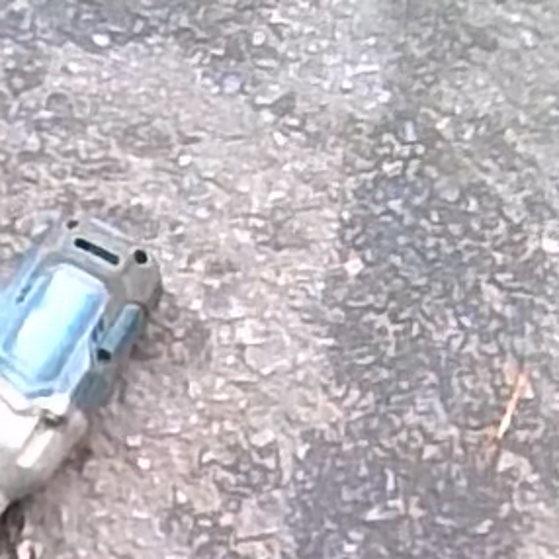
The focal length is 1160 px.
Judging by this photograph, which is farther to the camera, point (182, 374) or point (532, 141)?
point (532, 141)

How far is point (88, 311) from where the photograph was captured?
0.487 meters

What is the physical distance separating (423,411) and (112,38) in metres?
0.254

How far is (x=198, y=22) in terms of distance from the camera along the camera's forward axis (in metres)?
0.617

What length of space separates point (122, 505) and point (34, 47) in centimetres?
24.7

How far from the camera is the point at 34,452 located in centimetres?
46.7

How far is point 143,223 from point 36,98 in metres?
0.092

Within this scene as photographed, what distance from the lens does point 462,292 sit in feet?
1.838

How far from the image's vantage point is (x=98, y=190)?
22.50 inches

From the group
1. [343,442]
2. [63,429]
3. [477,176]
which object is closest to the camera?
[63,429]

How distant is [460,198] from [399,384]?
10.4cm

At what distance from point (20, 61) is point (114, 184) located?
0.291 ft

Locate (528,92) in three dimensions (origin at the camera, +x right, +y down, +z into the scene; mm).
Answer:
(131, -98, 606)

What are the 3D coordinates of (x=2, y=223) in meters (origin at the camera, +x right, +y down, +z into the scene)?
(-0.135, -0.027, 0.560)

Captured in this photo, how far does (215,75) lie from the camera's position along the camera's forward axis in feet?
1.982

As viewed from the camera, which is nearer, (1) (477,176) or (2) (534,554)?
(2) (534,554)

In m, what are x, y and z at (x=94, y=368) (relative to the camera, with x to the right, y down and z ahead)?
(-0.077, 0.037, 0.485)

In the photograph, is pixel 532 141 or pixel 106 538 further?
pixel 532 141

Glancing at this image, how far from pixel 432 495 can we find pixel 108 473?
0.143 metres

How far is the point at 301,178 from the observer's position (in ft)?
1.902

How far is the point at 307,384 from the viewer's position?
21.17 inches

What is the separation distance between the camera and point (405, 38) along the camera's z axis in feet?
2.022

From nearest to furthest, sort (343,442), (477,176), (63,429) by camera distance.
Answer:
(63,429)
(343,442)
(477,176)
